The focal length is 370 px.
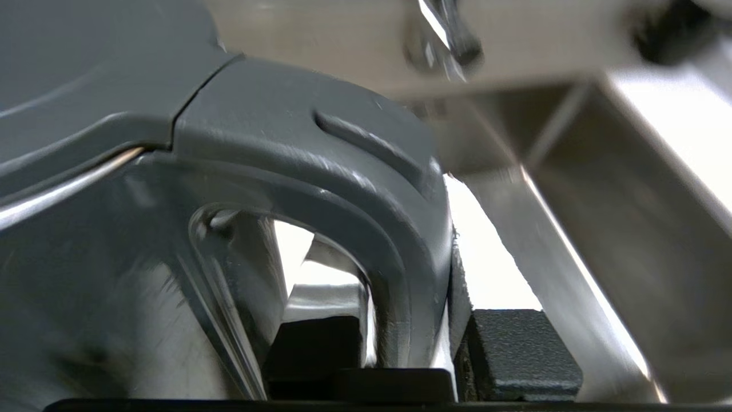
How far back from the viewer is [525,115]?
1.749 feet

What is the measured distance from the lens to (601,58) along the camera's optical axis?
52.2 cm

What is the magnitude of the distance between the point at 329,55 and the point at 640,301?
53.7 cm

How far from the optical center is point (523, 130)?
0.559 m

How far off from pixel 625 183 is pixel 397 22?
14.86 inches

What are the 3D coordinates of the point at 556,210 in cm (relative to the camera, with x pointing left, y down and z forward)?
(-32.3, -0.2, 62.9)

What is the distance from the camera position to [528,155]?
61.8cm

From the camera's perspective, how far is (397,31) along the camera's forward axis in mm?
464

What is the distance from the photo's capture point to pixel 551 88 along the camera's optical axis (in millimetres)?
500

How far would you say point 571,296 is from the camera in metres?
0.563

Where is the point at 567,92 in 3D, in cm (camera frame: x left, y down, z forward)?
(-27.9, -16.8, 51.4)

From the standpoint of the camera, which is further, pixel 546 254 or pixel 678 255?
pixel 546 254

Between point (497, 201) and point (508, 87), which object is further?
point (497, 201)

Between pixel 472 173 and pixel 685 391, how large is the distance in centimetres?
40.5

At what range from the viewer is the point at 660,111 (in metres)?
0.476

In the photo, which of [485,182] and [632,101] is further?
[485,182]

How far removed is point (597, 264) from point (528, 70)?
12.41 inches

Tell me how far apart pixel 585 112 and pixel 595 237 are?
0.190 m

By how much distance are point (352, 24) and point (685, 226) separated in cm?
47.2

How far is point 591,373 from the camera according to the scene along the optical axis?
1.659ft

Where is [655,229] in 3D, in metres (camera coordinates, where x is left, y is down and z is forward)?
(-0.375, 0.023, 0.477)
